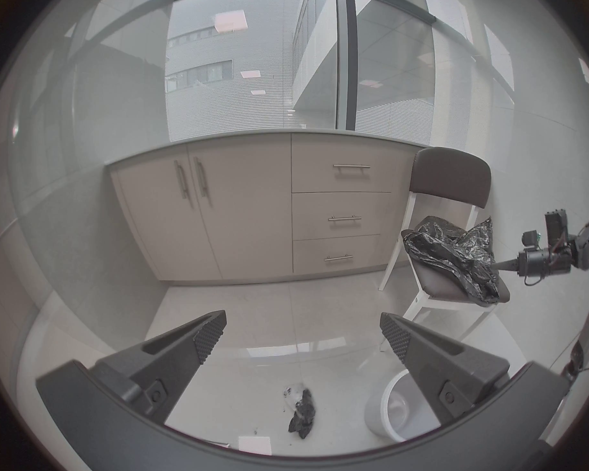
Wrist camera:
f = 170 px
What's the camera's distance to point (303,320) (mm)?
The distance from the camera to point (303,320) is 757 mm.
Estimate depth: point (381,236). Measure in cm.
The camera is separated from point (381,236) by 80.3 cm.
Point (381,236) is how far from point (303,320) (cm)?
Measured point to point, point (303,320) and point (381,236) are 57.6 cm apart.
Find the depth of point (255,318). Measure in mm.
Point (255,318) sits 763 mm from the camera.
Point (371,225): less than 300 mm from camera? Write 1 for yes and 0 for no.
0
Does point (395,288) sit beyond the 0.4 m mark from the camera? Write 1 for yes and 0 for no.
1
